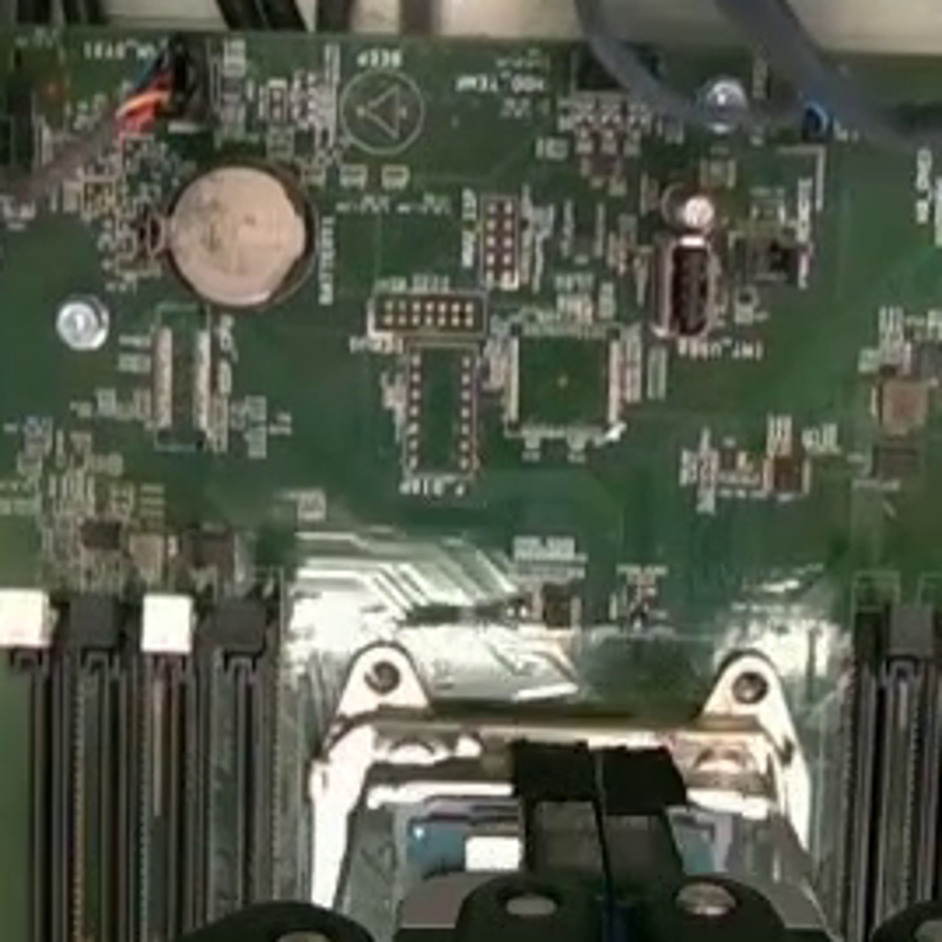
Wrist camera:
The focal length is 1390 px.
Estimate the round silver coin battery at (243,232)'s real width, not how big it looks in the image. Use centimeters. 2.1 centimeters
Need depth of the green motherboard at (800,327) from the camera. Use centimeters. 21.1 centimeters
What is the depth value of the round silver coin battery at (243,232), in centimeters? 20.3 centimeters
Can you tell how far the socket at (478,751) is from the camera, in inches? 8.2 inches
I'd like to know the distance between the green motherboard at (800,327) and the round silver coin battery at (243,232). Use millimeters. 85 millimeters
